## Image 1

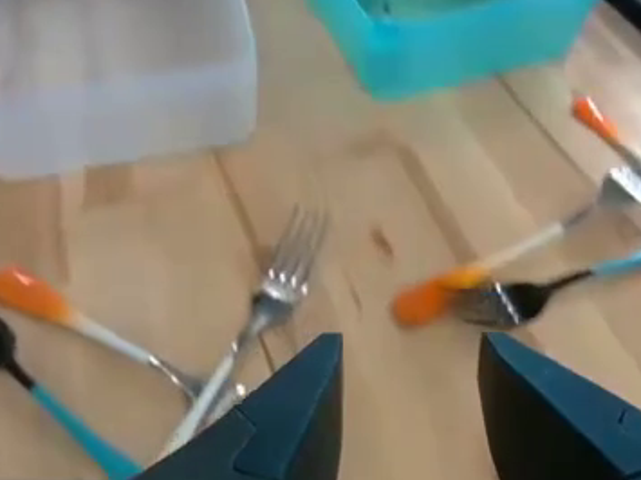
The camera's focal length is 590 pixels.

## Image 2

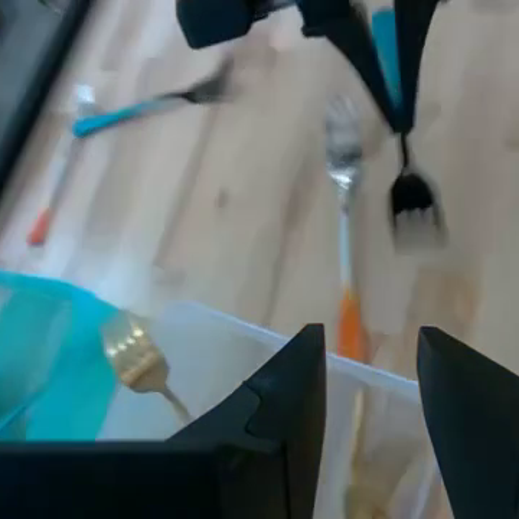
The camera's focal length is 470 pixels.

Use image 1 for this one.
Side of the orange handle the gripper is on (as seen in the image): right
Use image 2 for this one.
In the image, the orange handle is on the right.
